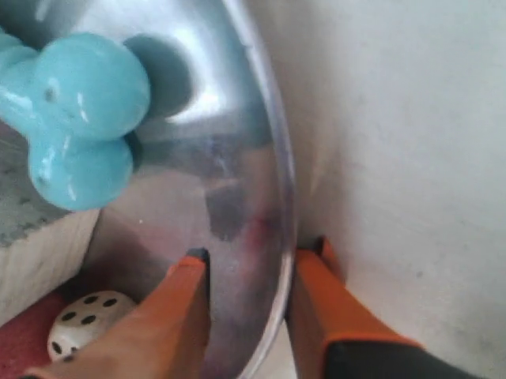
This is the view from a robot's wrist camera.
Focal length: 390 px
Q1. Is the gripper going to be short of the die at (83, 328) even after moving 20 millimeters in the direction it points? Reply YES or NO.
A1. NO

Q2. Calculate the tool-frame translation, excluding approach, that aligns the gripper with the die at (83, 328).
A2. 2.3 inches to the left, 1.0 inches down

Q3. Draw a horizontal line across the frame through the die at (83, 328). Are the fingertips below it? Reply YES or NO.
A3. NO

